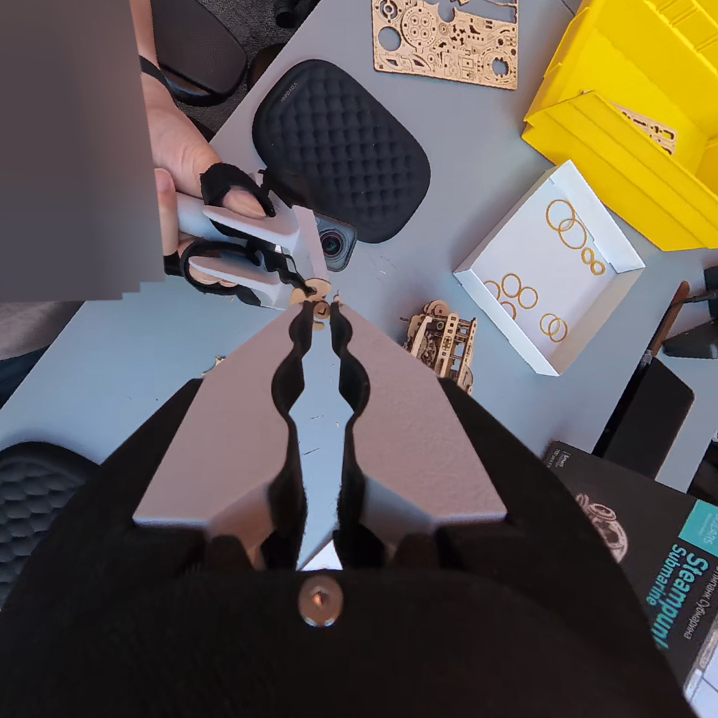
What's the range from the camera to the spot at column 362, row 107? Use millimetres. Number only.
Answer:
368
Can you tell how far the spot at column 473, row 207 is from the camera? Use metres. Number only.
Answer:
0.441
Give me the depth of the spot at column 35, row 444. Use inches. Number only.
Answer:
11.9
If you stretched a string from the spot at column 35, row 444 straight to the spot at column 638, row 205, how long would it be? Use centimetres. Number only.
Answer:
68.5
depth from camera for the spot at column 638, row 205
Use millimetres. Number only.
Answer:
479
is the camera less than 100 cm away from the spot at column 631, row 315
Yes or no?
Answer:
yes
